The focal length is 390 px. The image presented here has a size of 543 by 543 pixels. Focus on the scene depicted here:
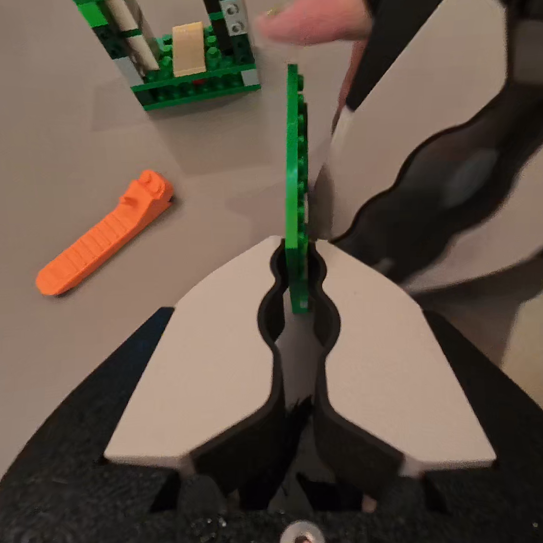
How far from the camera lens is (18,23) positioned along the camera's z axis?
26.3cm

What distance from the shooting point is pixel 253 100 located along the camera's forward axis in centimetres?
20.8

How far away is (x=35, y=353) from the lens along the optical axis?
176 millimetres

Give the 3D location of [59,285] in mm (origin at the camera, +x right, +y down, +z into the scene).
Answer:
(-91, 6, 180)

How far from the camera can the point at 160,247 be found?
18.5 cm

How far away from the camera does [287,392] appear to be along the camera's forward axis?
0.152 metres

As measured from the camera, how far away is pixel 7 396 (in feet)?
0.561

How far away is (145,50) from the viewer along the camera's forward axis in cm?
19.3

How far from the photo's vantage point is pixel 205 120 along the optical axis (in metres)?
0.208

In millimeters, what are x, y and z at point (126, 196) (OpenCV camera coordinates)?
(-63, -34, 180)

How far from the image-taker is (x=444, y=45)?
95mm

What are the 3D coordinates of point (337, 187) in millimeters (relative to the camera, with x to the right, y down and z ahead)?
(22, -27, 124)
